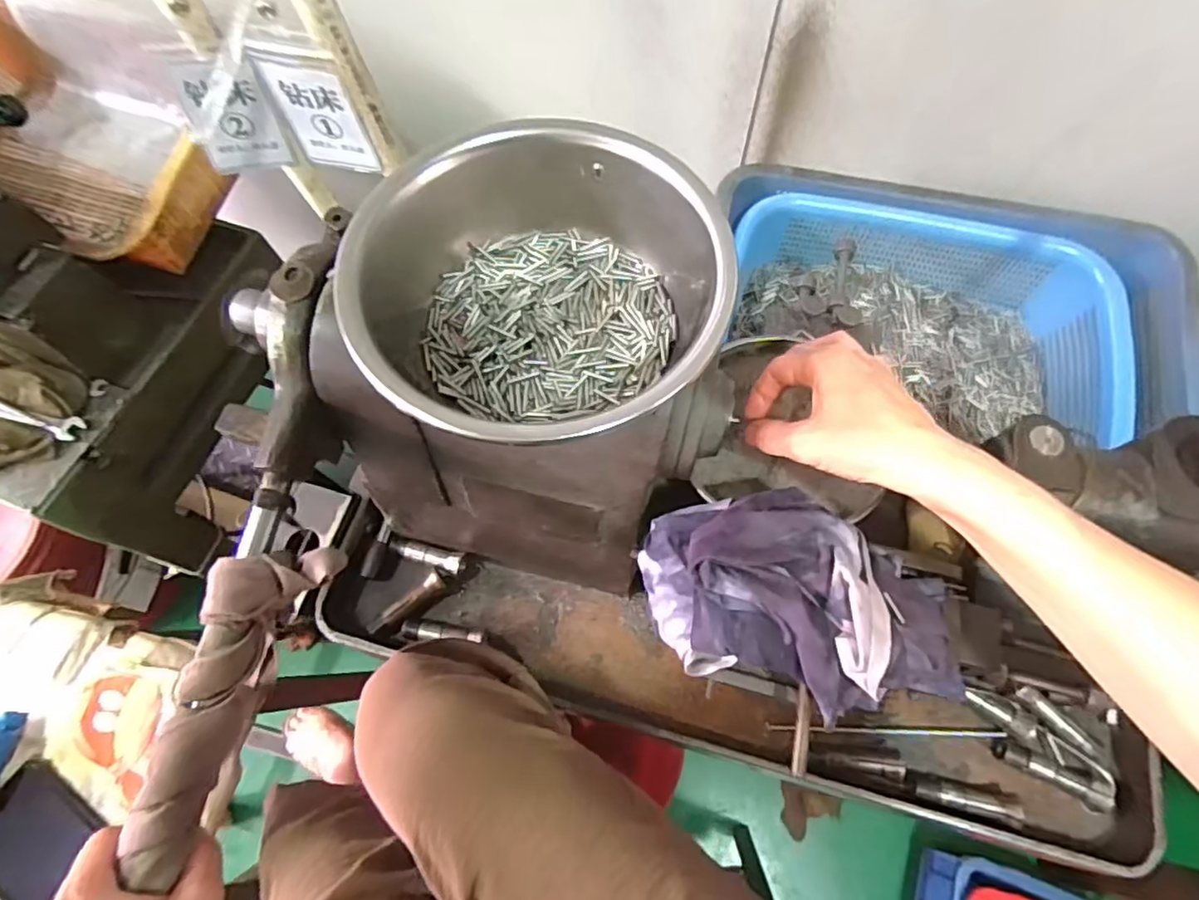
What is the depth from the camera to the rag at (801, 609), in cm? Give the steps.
Edge pixels: (646, 594), (945, 594)
Physical size across the line of sight ≈ 16.8 cm
Size in the image = 945 - 646 = 299 px
Focal length ≈ 610 px
Depth = focal length * physical size / size in the image = 610 * 16.8 / 299 = 34.3 cm
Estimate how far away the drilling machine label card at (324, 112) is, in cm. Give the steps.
Edge pixels: (250, 54), (383, 171)
Physical size across the line of sight ≈ 13.1 cm
Size in the image = sqrt((383 - 250)^2 + (171 - 54)^2) = 177 px
Depth = focal length * physical size / size in the image = 610 * 13.1 / 177 = 45.1 cm
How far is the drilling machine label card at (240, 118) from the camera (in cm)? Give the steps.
Edge pixels: (170, 62), (295, 160)
Physical size across the line of sight ≈ 11.8 cm
Size in the image = sqrt((295 - 170)^2 + (160 - 62)^2) = 159 px
Depth = focal length * physical size / size in the image = 610 * 11.8 / 159 = 45.3 cm
